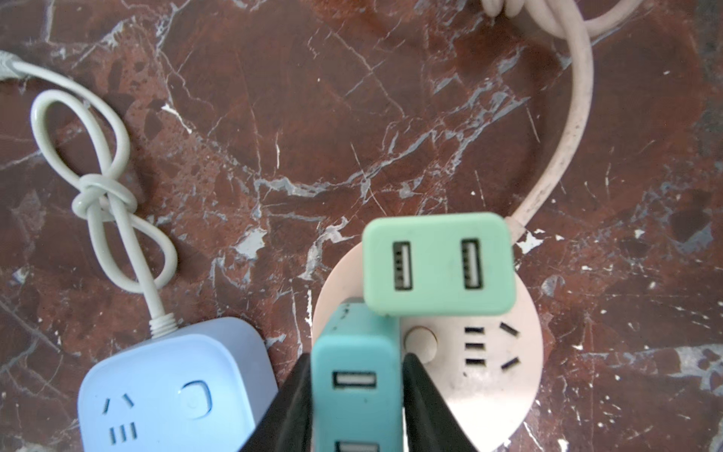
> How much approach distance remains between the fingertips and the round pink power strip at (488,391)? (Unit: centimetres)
0.5 centimetres.
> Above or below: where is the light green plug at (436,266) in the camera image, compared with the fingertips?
Above.
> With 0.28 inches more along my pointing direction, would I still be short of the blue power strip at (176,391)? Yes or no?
Yes.
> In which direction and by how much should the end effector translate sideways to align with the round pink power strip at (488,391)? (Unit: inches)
2.2 inches to the right.
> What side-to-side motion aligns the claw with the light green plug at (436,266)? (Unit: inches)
0.8 inches to the right.
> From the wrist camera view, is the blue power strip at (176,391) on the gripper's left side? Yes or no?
Yes.
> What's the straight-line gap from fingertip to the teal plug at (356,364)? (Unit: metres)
0.027 metres.
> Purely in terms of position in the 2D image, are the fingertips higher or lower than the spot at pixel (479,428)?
Higher.
